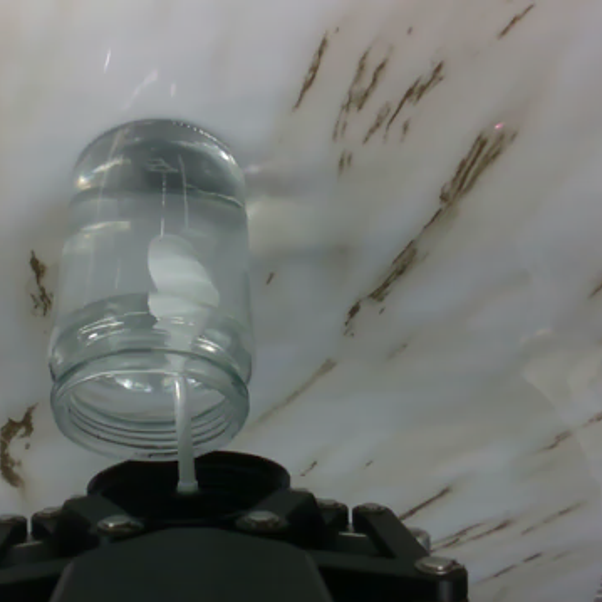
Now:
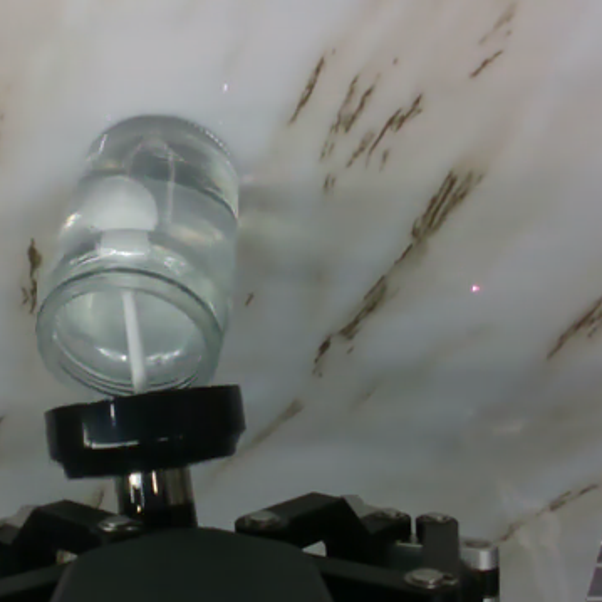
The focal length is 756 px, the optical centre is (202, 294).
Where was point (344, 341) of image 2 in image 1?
[374, 303]
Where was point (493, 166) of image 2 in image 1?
[526, 124]
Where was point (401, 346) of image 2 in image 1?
[435, 301]
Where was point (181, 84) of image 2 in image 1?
[167, 85]
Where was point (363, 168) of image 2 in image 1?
[381, 142]
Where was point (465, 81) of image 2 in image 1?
[492, 41]
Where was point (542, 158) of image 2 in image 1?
[583, 108]
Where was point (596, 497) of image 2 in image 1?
out of view
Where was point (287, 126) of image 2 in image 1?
[292, 112]
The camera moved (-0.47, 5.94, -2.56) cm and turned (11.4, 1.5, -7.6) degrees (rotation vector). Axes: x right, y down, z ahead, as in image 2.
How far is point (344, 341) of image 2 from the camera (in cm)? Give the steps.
In image 1: (374, 303)
Lens distortion: small
Without the rotation = (374, 303) rotated by (-11.4, -1.5, 7.6) degrees = (345, 477)
Parallax in y = 477 - 341 = 136 px
Pixels from centre = 477 - 294 = 183 px
Depth = (focal length · move down - pixels from centre · move ahead) / parallax = (756 · 5.94 - 183 · (-2.56)) / 136 = (4490.64 - (-468.48)) / 136 = 4959.12 / 136 = 36.5 cm
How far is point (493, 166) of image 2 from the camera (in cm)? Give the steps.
In image 1: (526, 124)
Lens distortion: small
Without the rotation = (526, 124) rotated by (-11.4, -1.5, 7.6) degrees = (506, 319)
Parallax in y = 319 - 166 = 153 px
Pixels from centre = 319 - 294 = 25 px
Depth = (focal length · move down - pixels from centre · move ahead) / parallax = (756 · 5.94 - 25 · (-2.56)) / 153 = (4490.64 - (-64)) / 153 = 4554.64 / 153 = 29.8 cm
